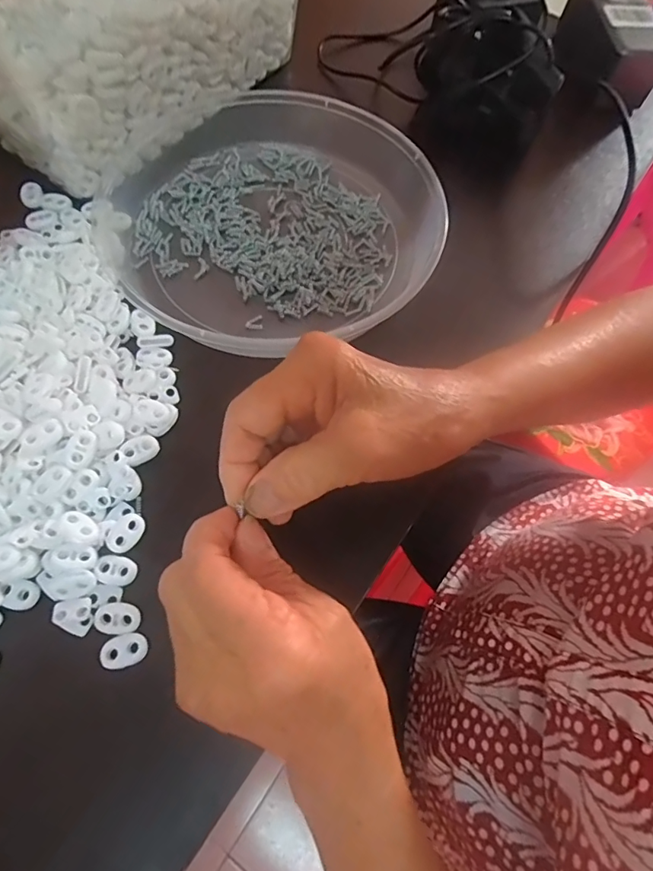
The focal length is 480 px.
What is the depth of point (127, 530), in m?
0.264
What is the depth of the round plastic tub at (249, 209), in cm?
34.7
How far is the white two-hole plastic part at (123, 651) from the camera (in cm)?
24.5
